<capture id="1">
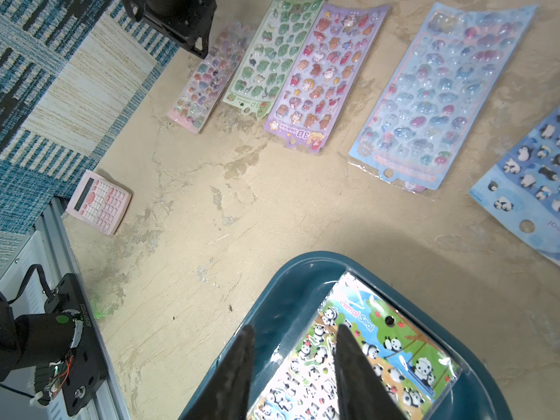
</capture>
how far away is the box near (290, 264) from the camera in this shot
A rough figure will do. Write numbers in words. nineteen centimetres
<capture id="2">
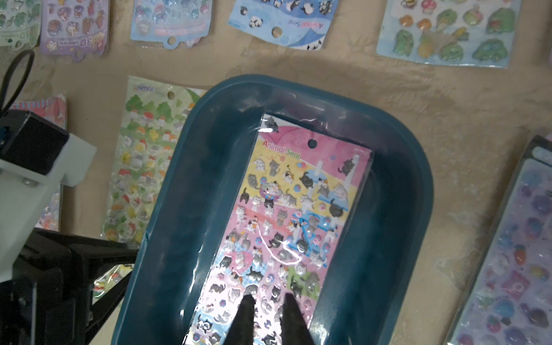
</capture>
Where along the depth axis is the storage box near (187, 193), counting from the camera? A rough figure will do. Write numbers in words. twenty centimetres
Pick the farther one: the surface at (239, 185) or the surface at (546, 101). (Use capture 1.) the surface at (239, 185)
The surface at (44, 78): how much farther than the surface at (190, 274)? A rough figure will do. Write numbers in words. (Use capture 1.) thirteen centimetres
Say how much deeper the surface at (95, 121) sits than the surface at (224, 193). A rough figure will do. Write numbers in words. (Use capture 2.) four centimetres
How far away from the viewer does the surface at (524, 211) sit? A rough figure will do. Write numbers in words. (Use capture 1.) eighteen centimetres
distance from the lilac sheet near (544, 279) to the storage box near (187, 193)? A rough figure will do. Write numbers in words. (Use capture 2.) twenty-seven centimetres
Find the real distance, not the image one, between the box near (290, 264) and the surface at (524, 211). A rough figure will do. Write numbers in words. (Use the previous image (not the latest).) nineteen centimetres
